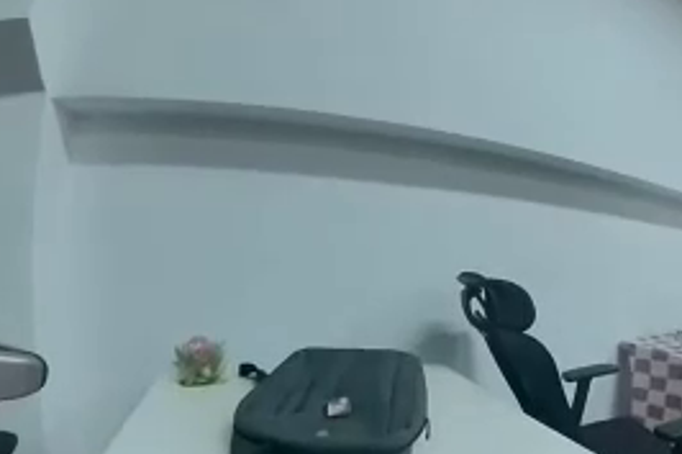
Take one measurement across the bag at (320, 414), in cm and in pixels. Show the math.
Actual size ≈ 31.6 cm
Opposite edges: (234, 414), (426, 414)
Size in the image = 426 - 234 = 192 px
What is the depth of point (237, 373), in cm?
94.5
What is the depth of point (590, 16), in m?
1.343
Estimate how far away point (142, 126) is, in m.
1.012
